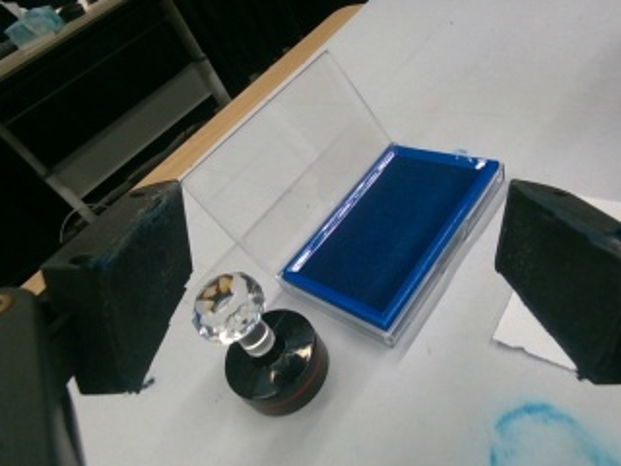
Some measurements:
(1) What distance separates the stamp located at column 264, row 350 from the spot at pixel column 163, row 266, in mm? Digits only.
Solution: 129
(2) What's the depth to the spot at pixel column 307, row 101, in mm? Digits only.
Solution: 281
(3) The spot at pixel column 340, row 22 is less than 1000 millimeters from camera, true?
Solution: Yes
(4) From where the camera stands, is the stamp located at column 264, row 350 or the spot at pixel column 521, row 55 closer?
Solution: stamp located at column 264, row 350
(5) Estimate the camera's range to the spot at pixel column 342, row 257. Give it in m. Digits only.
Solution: 0.258
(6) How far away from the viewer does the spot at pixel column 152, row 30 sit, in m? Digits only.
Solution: 1.627
